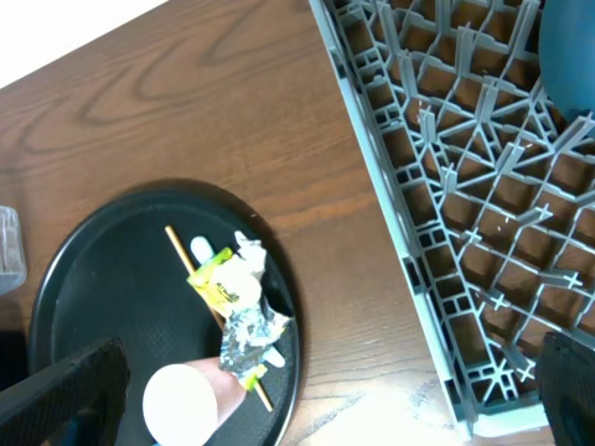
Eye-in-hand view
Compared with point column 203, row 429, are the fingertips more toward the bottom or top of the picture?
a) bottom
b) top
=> b) top
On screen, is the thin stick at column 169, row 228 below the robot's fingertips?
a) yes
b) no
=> b) no
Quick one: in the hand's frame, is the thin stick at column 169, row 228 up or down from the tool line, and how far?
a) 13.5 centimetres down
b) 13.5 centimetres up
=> a) 13.5 centimetres down
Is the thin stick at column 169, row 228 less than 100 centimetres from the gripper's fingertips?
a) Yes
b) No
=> a) Yes
